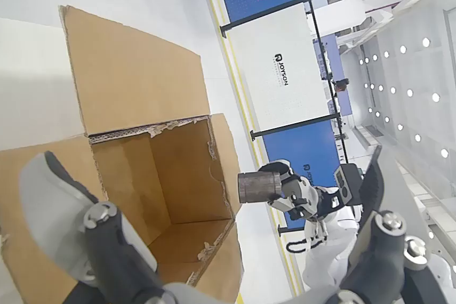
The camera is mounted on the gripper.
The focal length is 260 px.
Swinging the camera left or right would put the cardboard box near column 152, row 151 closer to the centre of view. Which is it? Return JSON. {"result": "left"}
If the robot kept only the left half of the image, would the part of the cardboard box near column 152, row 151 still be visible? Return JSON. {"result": "yes"}
